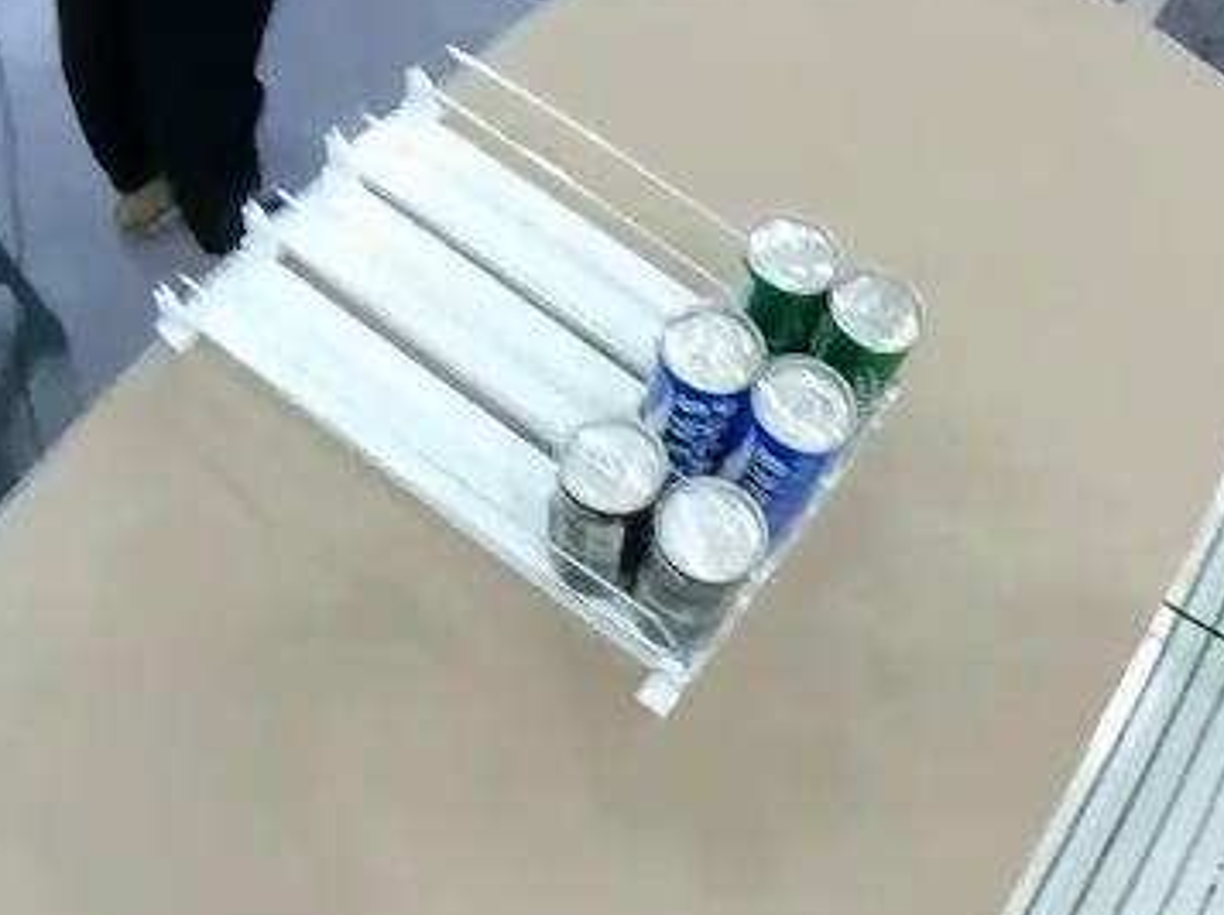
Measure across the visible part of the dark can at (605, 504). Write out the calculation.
Real span ≈ 4.7 cm
Endpoints: (552, 495), (650, 513)
Apparent span = √((650 - 552)² + (513 - 495)²) = 100 px
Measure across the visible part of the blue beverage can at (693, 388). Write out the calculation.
Real span ≈ 4.7 cm
Endpoints: (653, 379), (746, 402)
Apparent span = √((746 - 653)² + (402 - 379)²) = 96 px
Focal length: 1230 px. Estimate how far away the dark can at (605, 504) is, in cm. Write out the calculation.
Depth = focal length · real span / apparent span = 1230 · 4.7 / 100 = 57.8 cm
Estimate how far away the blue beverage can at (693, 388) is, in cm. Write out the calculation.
Depth = focal length · real span / apparent span = 1230 · 4.7 / 96 = 60.2 cm
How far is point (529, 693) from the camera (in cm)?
65.8
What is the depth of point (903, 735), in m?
0.696
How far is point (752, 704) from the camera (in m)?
0.683
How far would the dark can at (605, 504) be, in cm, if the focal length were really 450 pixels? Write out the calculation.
Depth = focal length · real span / apparent span = 450 · 4.7 / 100 = 21.1 cm
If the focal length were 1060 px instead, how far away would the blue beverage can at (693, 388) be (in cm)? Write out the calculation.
Depth = focal length · real span / apparent span = 1060 · 4.7 / 96 = 51.9 cm
